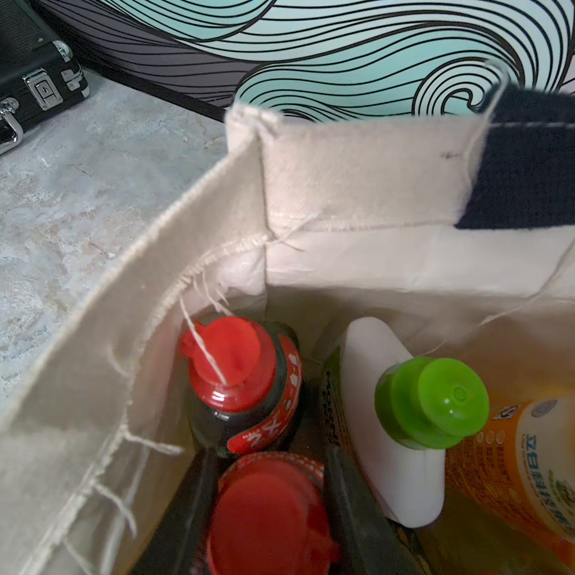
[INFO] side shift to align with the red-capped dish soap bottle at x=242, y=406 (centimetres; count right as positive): -0.8
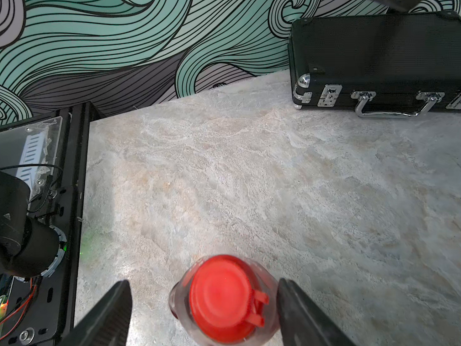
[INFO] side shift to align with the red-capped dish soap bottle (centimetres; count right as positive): 0.8
